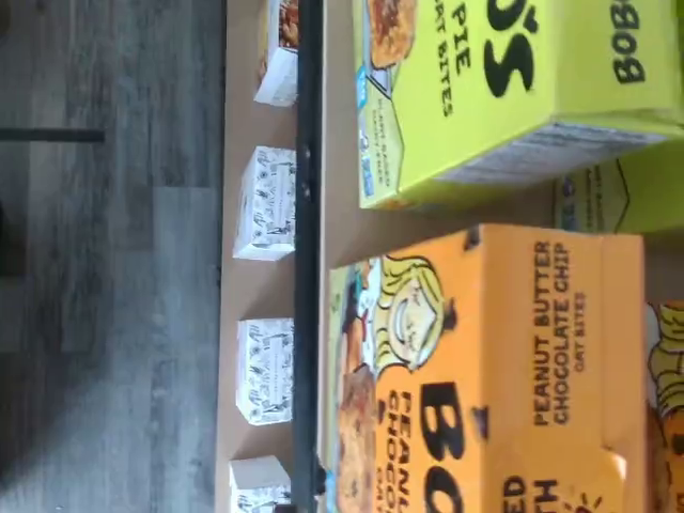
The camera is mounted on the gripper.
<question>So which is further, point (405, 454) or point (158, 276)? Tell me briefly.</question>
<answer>Of the two, point (405, 454) and point (158, 276), the farther is point (158, 276).</answer>
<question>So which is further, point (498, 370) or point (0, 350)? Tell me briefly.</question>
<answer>Of the two, point (498, 370) and point (0, 350), the farther is point (0, 350).</answer>
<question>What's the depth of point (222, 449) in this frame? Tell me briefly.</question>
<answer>The depth of point (222, 449) is 0.906 metres.</answer>
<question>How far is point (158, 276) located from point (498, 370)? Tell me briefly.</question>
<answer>The segment joining point (158, 276) and point (498, 370) has a length of 0.873 metres.</answer>
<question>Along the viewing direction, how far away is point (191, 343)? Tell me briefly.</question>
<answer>The range from the camera to point (191, 343) is 0.976 metres.</answer>
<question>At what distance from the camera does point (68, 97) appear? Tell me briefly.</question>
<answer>Point (68, 97) has a depth from the camera of 0.963 metres.</answer>
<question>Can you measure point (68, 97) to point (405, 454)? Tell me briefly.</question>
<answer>The real-world distance between point (68, 97) and point (405, 454) is approximately 0.932 metres.</answer>
